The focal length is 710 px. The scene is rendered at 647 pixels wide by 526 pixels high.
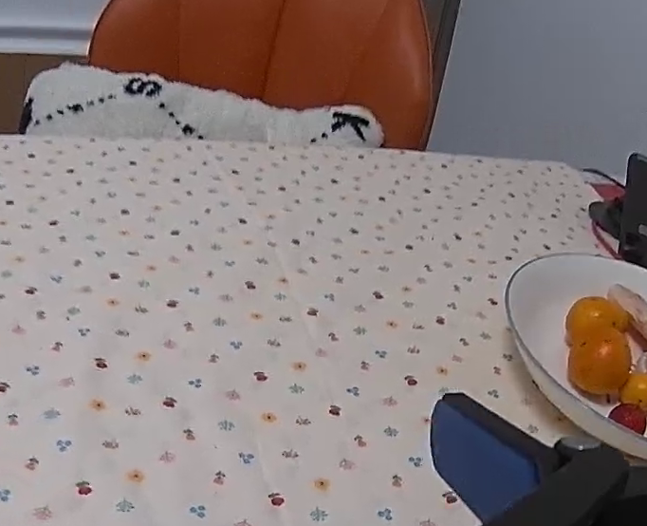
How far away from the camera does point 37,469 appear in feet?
0.98

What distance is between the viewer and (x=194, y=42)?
0.94 meters

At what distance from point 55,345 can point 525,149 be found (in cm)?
146.1

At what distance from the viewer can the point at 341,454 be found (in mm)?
350

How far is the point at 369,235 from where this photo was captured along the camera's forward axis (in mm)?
550

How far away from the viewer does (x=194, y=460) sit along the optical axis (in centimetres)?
32.7

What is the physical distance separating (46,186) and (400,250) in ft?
0.92

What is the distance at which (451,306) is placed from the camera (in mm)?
488

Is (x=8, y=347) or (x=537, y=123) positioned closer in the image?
(x=8, y=347)

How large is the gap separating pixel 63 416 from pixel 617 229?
53.1 centimetres

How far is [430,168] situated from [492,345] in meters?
0.28

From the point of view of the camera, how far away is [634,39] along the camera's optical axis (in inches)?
49.97

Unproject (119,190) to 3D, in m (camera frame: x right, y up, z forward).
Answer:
(-0.160, 0.057, 0.536)

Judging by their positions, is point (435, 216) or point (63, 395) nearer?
point (63, 395)

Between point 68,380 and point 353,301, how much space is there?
19.6 centimetres

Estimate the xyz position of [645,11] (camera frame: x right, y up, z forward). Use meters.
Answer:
(0.652, 0.475, 1.228)

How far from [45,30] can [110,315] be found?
59.19 inches

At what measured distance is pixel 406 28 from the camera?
88.3 cm

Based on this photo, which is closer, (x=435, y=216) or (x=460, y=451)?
(x=460, y=451)

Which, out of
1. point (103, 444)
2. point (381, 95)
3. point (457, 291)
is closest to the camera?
point (103, 444)

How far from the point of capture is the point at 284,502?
316 mm

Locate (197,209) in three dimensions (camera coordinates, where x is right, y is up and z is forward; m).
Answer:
(-0.096, 0.041, 0.535)

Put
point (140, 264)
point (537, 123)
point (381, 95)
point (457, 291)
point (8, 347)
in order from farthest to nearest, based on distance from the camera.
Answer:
1. point (537, 123)
2. point (381, 95)
3. point (457, 291)
4. point (140, 264)
5. point (8, 347)
